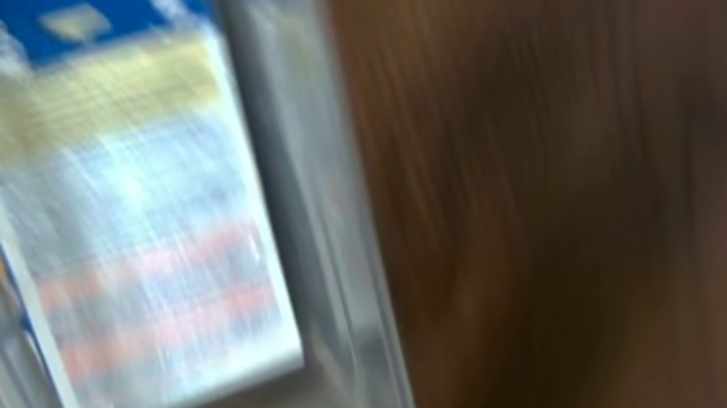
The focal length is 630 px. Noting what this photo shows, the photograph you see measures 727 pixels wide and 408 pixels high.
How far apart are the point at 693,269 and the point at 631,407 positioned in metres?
0.09

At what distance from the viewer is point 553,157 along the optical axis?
34.1cm

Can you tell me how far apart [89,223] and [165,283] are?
0.04 meters

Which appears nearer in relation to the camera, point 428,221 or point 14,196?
point 14,196

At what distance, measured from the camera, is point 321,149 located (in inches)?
11.38

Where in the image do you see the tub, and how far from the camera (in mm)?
(358, 360), 314 mm

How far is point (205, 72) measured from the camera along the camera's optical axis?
0.23 metres

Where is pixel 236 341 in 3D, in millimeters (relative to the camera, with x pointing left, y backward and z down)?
(52, -252, 57)

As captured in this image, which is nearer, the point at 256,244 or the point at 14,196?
the point at 14,196

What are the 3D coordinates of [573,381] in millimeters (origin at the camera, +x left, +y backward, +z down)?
(-118, -373, 102)

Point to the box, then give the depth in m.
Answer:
(126, 196), 0.225 m

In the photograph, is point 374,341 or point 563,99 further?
point 563,99

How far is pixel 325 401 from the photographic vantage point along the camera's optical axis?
12.23 inches

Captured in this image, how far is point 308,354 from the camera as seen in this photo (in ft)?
0.99

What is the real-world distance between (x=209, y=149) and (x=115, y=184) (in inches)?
1.51

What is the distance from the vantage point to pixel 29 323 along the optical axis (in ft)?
0.72

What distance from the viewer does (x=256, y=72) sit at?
270 millimetres

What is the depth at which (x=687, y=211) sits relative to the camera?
15.10 inches

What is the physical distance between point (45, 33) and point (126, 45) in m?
0.03
